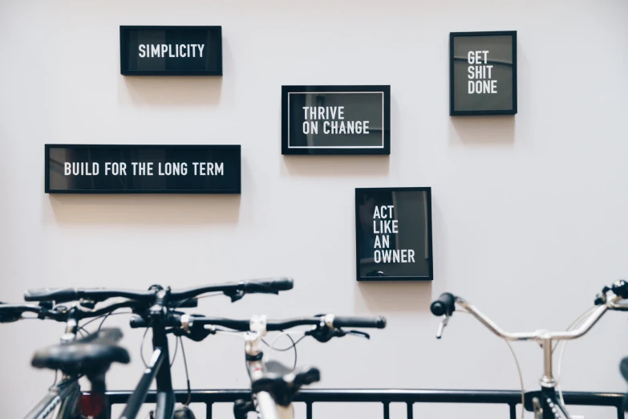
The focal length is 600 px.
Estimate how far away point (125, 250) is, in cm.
196.1
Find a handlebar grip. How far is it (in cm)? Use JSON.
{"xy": [52, 294], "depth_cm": 128.2}
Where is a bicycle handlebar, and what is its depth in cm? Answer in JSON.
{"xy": [151, 292], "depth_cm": 129.3}
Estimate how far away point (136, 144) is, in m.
1.952
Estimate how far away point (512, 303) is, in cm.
193.8
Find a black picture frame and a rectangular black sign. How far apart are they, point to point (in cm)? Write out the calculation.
Black picture frame: pixel (140, 192), depth ≈ 193.5 cm
Rectangular black sign: pixel (142, 169), depth ≈ 193.4 cm
Offset across the image ≈ 7.3 cm
Depth offset = 193.5 - 193.4 = 0.1 cm
Distance = √(offset across the image² + depth offset²) = √(7.3² + 0.1²) = 7.3 cm
